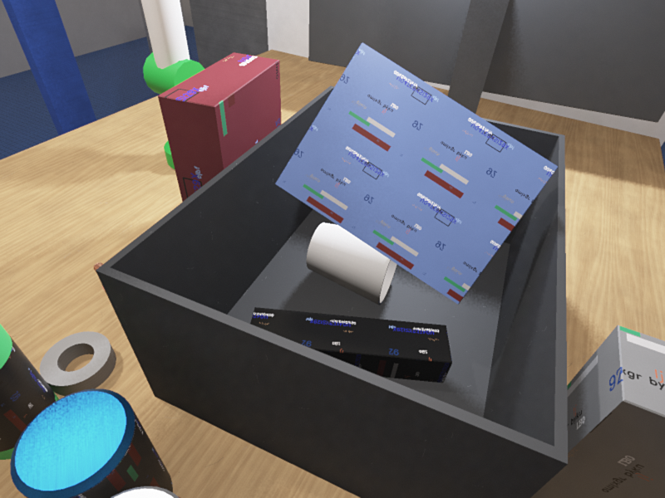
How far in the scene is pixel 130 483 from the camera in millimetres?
253

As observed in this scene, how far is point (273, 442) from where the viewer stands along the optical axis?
337 mm

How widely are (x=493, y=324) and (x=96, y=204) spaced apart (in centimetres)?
57.7

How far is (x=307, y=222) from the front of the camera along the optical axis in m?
0.598

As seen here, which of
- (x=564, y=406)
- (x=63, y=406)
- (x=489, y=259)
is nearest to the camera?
(x=564, y=406)

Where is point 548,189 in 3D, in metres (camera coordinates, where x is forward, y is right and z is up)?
(0.435, 0.230, 0.063)

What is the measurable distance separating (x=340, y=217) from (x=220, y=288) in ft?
0.505

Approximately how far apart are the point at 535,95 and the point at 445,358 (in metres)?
0.533

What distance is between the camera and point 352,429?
10.47 inches

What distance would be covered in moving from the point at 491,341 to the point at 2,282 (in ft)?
1.890

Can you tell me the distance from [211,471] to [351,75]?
0.364m

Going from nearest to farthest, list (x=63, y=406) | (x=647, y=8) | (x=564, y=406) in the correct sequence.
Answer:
(x=564, y=406)
(x=63, y=406)
(x=647, y=8)

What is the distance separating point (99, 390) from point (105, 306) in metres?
0.231

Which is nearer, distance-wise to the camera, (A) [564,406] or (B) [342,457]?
(A) [564,406]

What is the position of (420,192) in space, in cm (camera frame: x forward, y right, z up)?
(36.9, 7.9, 5.2)

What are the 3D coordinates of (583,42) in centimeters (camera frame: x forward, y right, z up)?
(62.7, 38.7, 31.8)

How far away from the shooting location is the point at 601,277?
0.547m

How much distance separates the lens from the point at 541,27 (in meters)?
0.634

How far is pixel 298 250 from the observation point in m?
0.552

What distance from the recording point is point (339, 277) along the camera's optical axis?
1.510ft

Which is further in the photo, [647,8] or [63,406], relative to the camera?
[647,8]

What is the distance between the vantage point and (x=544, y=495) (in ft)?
1.019
